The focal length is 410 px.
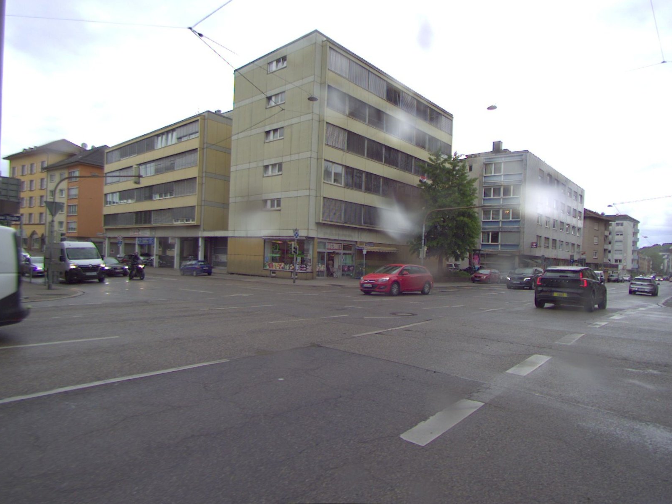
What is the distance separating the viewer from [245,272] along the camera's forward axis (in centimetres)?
3832

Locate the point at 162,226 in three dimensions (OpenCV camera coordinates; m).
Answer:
(-20.85, -3.00, 49.63)

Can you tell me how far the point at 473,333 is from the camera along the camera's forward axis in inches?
319

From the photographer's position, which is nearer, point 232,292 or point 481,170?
point 232,292

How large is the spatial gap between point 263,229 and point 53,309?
30.5 meters

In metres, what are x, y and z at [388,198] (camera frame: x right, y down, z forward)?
(5.24, -5.14, 41.32)

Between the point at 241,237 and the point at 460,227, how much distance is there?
20586mm

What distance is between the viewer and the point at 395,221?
139 feet

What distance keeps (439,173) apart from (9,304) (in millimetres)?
39501

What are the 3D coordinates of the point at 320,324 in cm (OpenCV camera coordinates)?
(-34, 148, 882)

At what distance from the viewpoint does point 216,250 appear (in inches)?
1765

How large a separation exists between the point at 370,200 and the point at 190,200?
65.1 feet

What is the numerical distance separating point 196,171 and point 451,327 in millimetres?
40528

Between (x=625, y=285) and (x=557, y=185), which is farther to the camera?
(x=557, y=185)

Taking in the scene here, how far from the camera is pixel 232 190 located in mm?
40247

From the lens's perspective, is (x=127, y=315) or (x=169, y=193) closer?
(x=127, y=315)

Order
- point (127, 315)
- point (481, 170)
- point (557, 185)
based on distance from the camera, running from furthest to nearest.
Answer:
point (557, 185) → point (481, 170) → point (127, 315)

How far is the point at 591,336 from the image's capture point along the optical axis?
8.15 meters

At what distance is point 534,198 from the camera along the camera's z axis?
5416 cm

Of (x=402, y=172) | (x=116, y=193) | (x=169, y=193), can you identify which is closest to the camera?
(x=402, y=172)

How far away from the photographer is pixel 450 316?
35.0 ft

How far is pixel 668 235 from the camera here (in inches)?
877

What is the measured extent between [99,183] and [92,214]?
17.6ft
